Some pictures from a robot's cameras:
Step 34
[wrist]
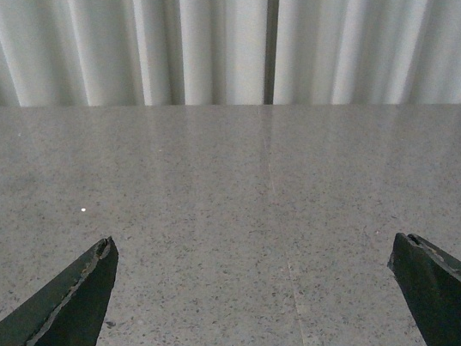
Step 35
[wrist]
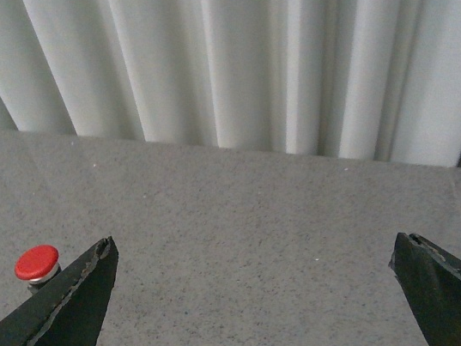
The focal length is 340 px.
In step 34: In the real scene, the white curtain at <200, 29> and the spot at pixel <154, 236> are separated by 440 mm, point to point.
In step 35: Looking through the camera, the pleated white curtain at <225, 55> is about 500 mm away.
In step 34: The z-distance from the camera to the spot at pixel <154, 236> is 345 mm.
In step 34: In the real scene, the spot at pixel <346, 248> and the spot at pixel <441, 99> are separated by 542 mm, point to point.
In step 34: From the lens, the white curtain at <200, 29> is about 633 mm away.
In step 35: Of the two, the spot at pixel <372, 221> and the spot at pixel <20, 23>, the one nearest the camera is the spot at pixel <372, 221>.
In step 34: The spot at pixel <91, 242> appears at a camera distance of 335 mm.
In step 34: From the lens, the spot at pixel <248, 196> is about 411 mm away.
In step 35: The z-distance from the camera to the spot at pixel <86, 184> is 540 mm.
